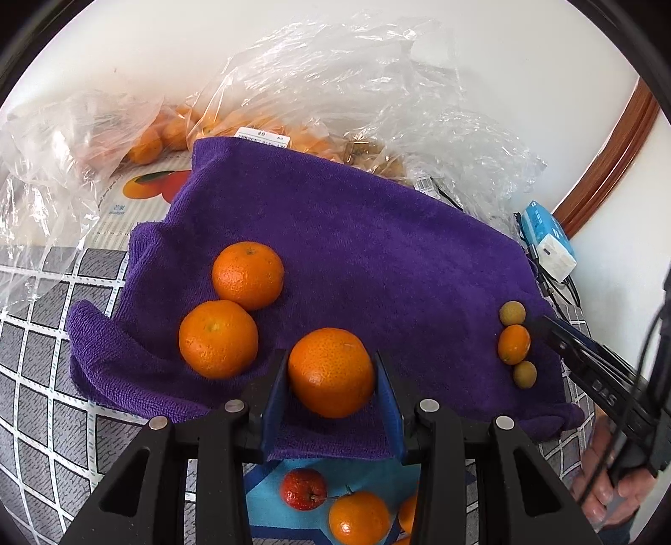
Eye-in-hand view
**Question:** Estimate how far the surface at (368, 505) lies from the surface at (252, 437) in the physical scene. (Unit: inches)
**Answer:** 3.0

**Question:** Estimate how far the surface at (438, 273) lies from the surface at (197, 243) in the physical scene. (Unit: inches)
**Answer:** 7.6

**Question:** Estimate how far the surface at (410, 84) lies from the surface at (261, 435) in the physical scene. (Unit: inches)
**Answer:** 13.4

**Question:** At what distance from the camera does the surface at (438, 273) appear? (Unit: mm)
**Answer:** 218

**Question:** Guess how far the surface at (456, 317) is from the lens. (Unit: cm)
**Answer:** 19.5

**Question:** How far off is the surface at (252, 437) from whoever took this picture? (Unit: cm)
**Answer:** 6.2

